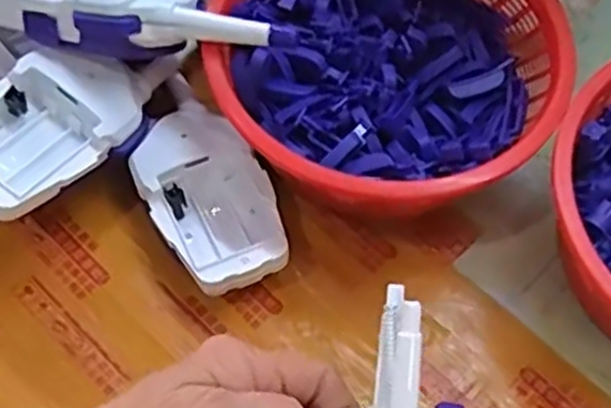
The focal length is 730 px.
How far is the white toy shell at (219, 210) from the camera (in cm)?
39.2
